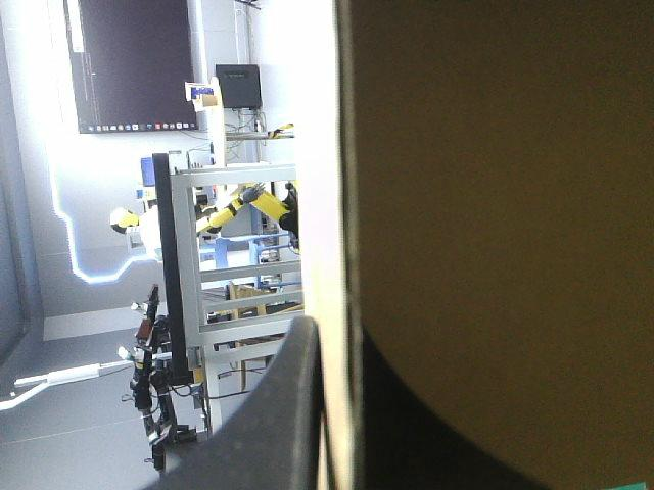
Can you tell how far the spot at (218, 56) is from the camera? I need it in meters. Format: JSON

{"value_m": 4.67}

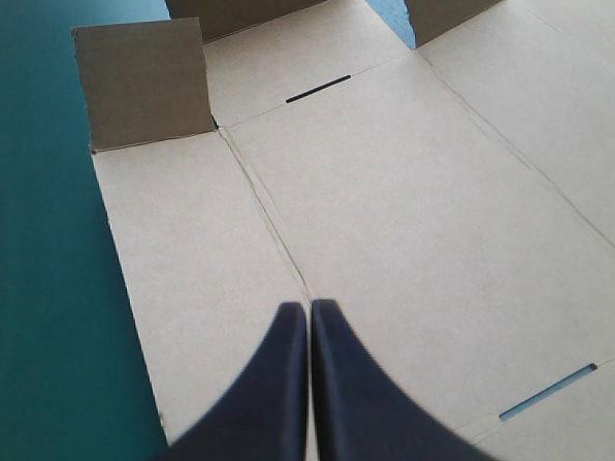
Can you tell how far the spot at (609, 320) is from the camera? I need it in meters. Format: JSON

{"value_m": 0.28}

